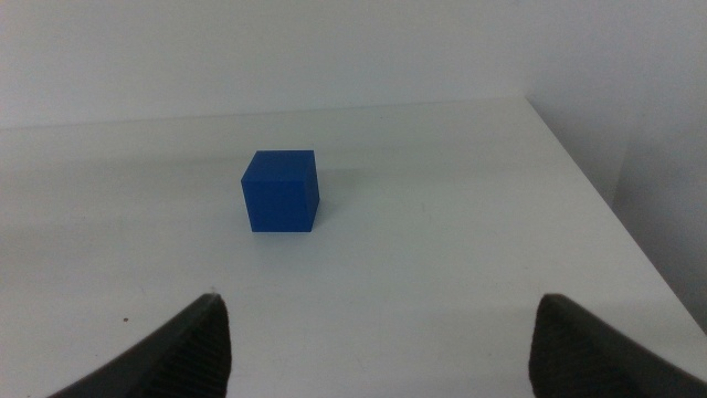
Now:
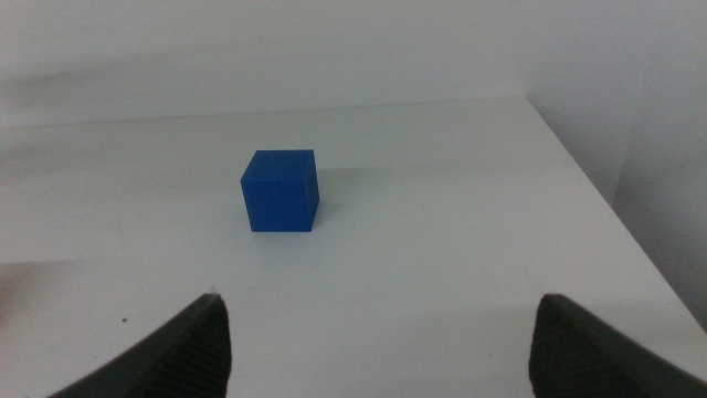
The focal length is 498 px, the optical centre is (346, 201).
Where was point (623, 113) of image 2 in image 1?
[623, 114]
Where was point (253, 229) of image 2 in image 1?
[254, 229]
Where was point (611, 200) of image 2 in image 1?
[611, 202]
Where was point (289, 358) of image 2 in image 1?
[290, 358]
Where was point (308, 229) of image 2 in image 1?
[309, 229]
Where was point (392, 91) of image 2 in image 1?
[393, 92]
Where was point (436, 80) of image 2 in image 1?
[437, 81]
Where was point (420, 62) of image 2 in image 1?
[420, 63]
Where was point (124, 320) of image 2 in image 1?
[125, 319]
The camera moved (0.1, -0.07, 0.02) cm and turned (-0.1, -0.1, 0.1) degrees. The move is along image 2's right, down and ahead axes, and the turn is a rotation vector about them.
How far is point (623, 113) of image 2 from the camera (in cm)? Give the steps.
Same point in image 1: (623, 114)
Lens distortion: small
Without the rotation = (623, 114) rotated by (0.1, 0.1, -0.1) degrees = (624, 113)
Disparity in x = 624 - 623 = 1 px, too small to triangulate
Estimated depth ~ 63.7 cm
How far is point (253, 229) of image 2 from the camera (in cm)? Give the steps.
Same point in image 1: (254, 229)
Lens distortion: small
Without the rotation = (254, 229) rotated by (0.1, 0.1, -0.1) degrees = (255, 228)
Disparity in x = 255 - 253 = 2 px, too small to triangulate
Estimated depth ~ 41.4 cm
